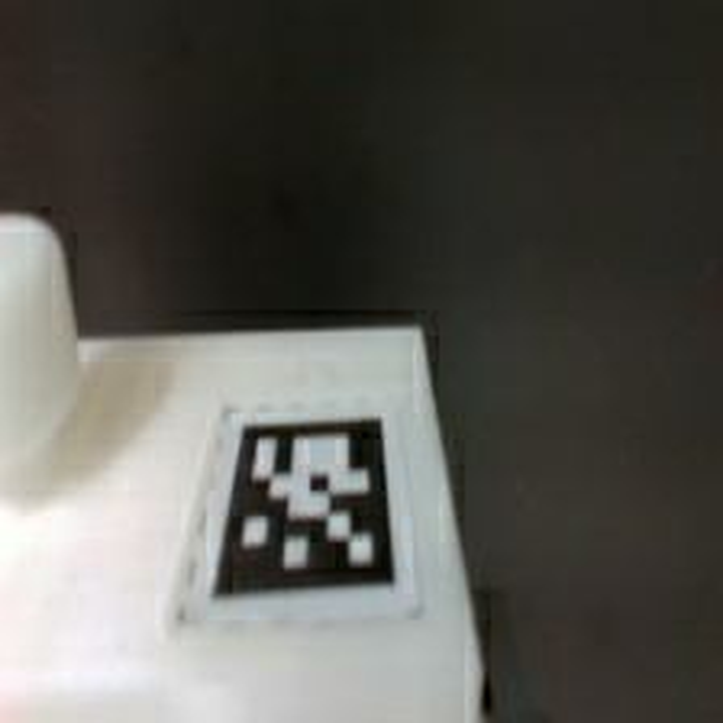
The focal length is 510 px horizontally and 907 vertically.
What's the distance to point <556, 579> from the camera position (centimetres)? Answer in JSON.
=> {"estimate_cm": 15.6}
I want to know how far point <192, 179> is from the camera. Use centimetres. Answer in JSON.
=> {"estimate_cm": 13.0}
I need to know if point <156, 75> is closer than 7 centimeters to the camera. Answer in JSON.
=> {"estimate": false}
How much is the distance from point <156, 75> to point <246, 162> (centimetres)? Answer in JSON.
=> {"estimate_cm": 2.4}
Say whether point <534, 159> is located less than 8 centimeters from the camera that shot this. Answer in JSON.
=> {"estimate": false}
